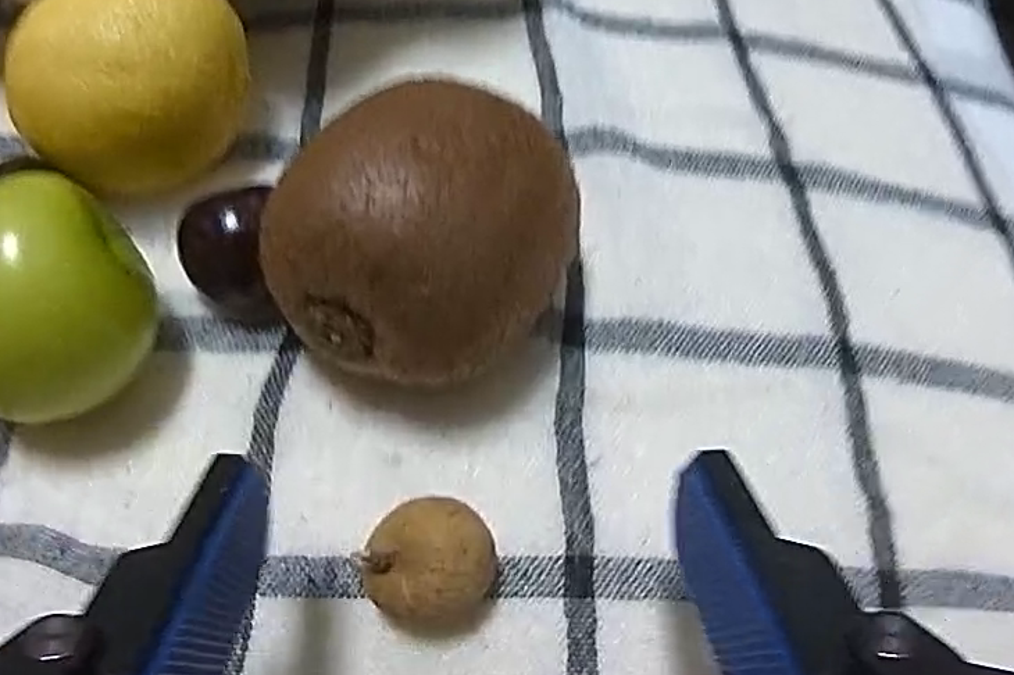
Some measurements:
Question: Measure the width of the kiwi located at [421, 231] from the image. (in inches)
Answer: Approximately 2.3 inches.

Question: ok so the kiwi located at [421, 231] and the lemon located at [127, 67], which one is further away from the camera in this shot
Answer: The lemon, I'd say.

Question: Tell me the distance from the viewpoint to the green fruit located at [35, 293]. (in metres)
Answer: I'd say 0.138 metres.

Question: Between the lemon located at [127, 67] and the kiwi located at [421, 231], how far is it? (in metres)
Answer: Approximately 0.078 metres.

